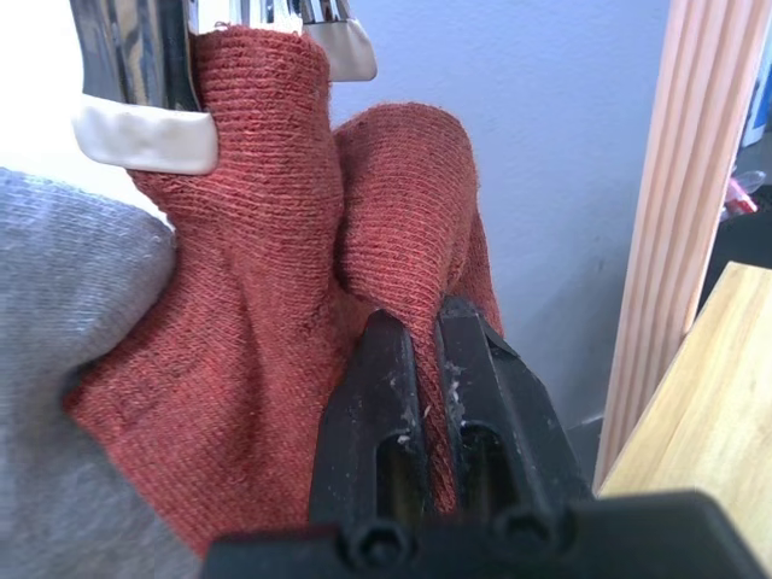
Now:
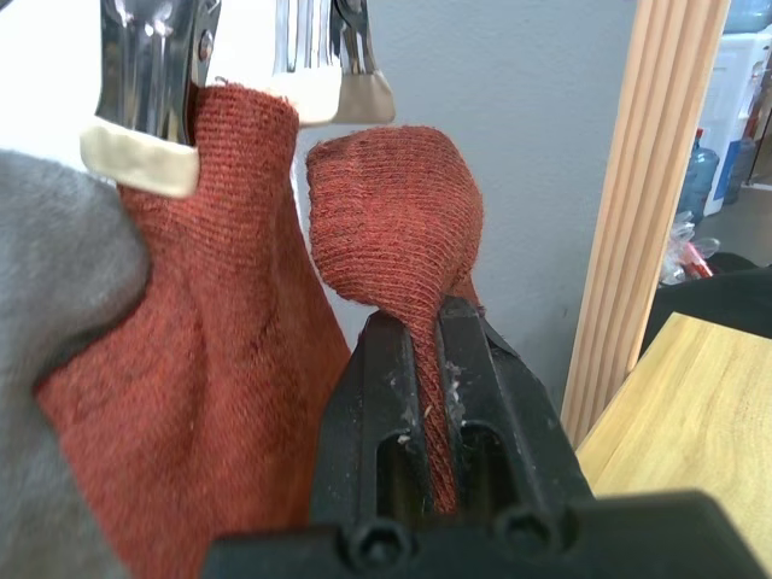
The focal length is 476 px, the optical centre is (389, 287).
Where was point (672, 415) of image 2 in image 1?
[739, 379]
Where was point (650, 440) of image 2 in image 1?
[717, 410]
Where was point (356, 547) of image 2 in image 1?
on the gripper
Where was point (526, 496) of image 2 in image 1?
on the gripper
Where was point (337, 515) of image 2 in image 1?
on the gripper
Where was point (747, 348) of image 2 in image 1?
out of view
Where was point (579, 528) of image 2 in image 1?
on the gripper
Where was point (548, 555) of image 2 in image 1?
on the gripper
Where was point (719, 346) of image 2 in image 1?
out of view
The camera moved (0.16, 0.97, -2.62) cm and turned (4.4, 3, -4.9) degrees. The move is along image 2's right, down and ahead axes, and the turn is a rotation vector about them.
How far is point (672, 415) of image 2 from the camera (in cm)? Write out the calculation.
In image 1: (739, 379)
Lens distortion: small
Without the rotation = (739, 379) rotated by (-4.4, -3, 4.9) degrees = (698, 442)
Parallax in y = 442 - 415 = 27 px
Pixels from centre = 442 - 287 = 155 px
Depth = (focal length * move down - pixels from centre * move ahead) / parallax = (476 * 0.97 - 155 * (-2.62)) / 27 = (461.72 - (-406.1)) / 27 = 867.82 / 27 = 32.1 cm
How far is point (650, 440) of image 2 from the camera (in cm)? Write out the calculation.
In image 1: (717, 410)
Lens distortion: small
Without the rotation = (717, 410) rotated by (-4.4, -3, 4.9) degrees = (676, 472)
Parallax in y = 472 - 440 = 32 px
Pixels from centre = 472 - 287 = 185 px
Depth = (focal length * move down - pixels from centre * move ahead) / parallax = (476 * 0.97 - 185 * (-2.62)) / 32 = (461.72 - (-484.7)) / 32 = 946.42 / 32 = 29.6 cm
